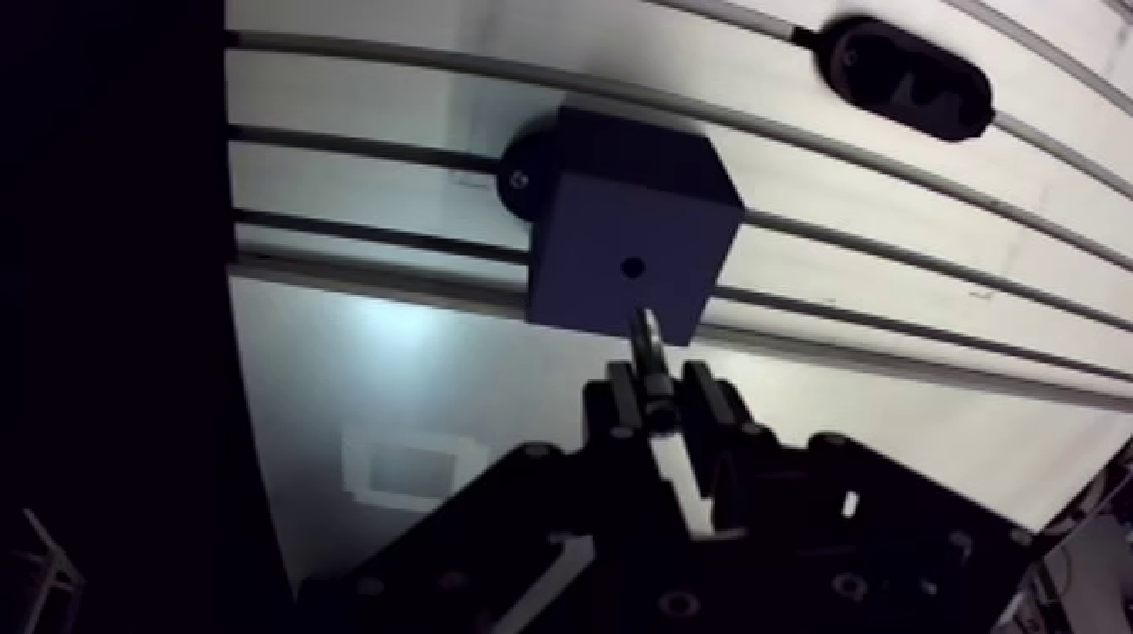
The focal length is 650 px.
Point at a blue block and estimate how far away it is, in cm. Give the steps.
Position in the image: (633, 220)
Endpoints: (541, 213), (728, 252)
Size in pixels = sqrt((728 - 541)^2 + (252 - 213)^2) = 191 px
Actual size ≈ 7.7 cm
Depth = focal length * actual size / size in pixels = 650 * 7.7 / 191 = 26.2 cm
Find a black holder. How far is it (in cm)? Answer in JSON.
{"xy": [902, 80], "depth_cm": 23.5}
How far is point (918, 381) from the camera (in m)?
0.388
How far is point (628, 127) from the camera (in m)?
0.282
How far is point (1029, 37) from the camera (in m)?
0.249
